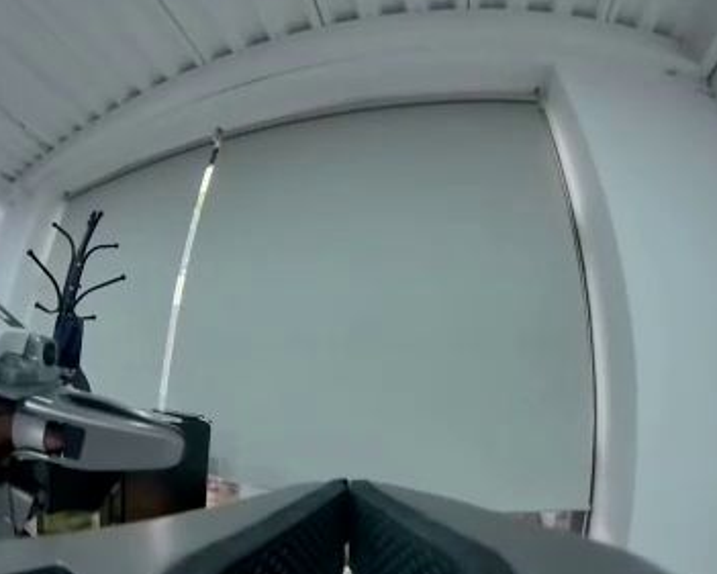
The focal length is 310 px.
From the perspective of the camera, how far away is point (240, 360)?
1.20 metres

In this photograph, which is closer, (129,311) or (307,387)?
(307,387)

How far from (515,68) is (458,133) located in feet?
1.55

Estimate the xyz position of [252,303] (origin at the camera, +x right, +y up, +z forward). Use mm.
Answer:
(-454, -65, 1278)

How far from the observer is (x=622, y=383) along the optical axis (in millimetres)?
760

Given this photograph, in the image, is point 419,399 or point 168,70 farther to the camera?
point 168,70

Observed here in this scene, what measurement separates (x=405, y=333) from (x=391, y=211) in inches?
20.61

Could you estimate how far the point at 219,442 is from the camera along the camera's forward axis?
43.15 inches

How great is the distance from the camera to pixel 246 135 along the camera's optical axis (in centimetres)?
168.2

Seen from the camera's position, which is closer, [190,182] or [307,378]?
[307,378]

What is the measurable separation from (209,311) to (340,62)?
1370mm

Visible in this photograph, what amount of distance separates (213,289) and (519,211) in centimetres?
136.8

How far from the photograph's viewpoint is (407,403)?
1012 millimetres

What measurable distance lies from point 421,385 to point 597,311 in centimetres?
69.2

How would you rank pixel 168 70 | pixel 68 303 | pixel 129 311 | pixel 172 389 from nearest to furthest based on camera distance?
pixel 68 303
pixel 172 389
pixel 129 311
pixel 168 70

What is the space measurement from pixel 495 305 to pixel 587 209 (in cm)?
52.8

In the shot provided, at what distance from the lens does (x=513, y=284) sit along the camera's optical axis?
1.08m

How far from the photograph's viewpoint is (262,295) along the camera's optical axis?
50.42 inches

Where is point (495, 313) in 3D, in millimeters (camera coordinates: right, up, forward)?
(493, -89, 1058)

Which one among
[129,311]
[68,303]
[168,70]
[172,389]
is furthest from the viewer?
[168,70]

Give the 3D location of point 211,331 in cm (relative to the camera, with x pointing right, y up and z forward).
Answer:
(-65.1, -18.9, 127.6)

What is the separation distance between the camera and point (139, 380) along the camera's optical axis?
1.29m

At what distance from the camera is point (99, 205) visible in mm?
1896
